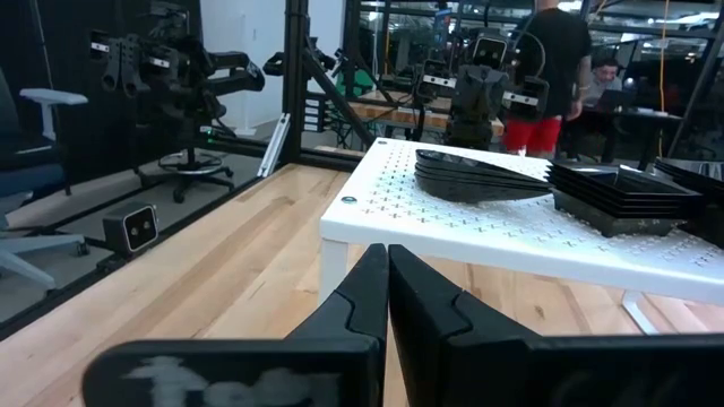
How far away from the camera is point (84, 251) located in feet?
5.993

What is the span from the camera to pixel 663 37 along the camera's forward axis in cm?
371.7

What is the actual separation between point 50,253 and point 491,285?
7.125ft

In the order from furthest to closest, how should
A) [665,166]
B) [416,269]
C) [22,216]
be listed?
[22,216] > [665,166] > [416,269]

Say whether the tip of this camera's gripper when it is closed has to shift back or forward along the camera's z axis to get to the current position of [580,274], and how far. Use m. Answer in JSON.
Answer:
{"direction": "forward", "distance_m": 0.075}

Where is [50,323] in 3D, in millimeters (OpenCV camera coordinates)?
(-264, 105, 311)

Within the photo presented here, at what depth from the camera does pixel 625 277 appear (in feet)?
0.592

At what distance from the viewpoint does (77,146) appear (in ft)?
8.170

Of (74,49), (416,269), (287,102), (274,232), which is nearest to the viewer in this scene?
(416,269)

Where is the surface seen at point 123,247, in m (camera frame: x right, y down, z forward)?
(-0.255, 0.050, 0.395)

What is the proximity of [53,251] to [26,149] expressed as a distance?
651mm

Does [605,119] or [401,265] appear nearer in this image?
[401,265]

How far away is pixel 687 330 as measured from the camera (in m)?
0.382

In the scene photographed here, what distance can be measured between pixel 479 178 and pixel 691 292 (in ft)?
0.383

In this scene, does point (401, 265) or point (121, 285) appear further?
point (121, 285)

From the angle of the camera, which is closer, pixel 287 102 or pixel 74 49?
pixel 287 102

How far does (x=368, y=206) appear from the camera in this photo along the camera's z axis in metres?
0.221

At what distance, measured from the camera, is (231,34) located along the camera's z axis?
3.606 m

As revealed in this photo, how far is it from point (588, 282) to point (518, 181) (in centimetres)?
6.7

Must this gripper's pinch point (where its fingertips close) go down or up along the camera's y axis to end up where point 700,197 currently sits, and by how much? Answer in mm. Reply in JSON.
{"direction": "up", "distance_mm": 20}

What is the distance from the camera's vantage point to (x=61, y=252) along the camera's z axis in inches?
71.55

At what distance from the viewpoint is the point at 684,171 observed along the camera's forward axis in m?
0.224

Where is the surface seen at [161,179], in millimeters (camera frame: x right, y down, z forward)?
(-1494, -163, 2755)

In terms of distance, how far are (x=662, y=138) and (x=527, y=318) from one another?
486.1 cm

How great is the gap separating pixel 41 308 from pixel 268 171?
435mm

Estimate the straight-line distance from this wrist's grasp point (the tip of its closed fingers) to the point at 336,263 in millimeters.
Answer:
100

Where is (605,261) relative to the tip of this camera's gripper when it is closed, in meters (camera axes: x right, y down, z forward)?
(0.113, 0.012, 0.075)
